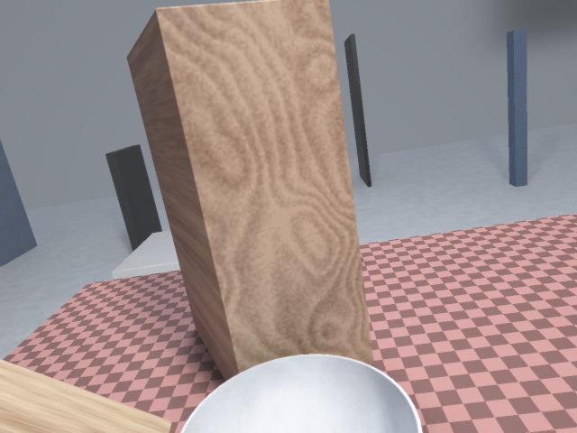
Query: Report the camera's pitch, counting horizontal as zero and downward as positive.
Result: About 16 deg.
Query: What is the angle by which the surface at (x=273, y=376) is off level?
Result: About 83 deg.
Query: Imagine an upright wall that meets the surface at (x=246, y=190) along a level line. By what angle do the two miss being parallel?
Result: About 0 deg.
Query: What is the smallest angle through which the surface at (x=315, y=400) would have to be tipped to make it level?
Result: About 59 deg.
